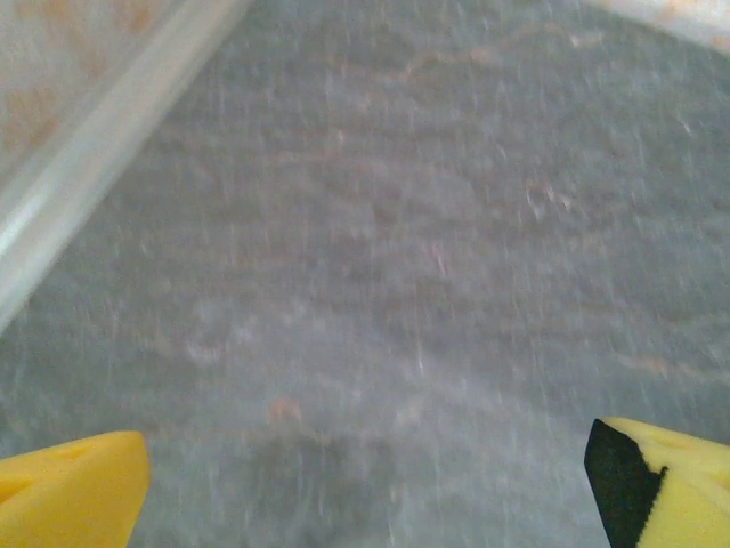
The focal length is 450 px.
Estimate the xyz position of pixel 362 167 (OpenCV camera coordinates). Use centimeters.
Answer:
(0.2, -7.8, 32.6)

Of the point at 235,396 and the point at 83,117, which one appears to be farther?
the point at 83,117

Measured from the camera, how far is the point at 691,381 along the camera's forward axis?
290 mm

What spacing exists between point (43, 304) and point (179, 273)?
0.08 m

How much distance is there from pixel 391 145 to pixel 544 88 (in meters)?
0.14

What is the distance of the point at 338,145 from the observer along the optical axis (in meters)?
0.33

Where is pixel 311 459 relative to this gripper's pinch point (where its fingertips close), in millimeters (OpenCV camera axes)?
(-28, 70, 161)

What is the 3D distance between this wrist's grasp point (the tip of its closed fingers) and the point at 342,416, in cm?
17.8

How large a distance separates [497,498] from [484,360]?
7.9 centimetres

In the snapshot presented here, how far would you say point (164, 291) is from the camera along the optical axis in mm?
282

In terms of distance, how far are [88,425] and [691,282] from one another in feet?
1.32

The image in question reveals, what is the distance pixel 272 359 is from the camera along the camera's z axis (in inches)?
10.75

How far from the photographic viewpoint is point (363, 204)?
316mm

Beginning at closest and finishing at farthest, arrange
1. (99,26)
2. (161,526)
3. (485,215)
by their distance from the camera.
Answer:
(161,526)
(485,215)
(99,26)

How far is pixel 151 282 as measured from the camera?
28.4 centimetres

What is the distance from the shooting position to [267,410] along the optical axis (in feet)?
0.86

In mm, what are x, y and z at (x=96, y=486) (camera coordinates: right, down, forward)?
(-46, 37, 78)

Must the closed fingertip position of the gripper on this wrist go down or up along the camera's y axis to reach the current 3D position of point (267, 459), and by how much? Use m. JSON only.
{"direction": "down", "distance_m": 0.070}

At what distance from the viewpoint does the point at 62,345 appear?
0.27 meters

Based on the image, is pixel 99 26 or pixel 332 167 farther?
pixel 99 26

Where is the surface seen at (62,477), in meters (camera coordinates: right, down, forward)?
(-0.047, 0.032, 0.071)

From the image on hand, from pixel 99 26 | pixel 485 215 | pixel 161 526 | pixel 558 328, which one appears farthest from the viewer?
pixel 99 26

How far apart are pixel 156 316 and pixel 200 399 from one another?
5.9 cm

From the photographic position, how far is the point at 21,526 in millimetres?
62

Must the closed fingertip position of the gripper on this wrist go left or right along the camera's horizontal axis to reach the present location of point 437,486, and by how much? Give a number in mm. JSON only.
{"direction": "right", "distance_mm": 43}

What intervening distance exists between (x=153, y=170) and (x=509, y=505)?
1.027 feet

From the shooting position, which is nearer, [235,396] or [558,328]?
[235,396]
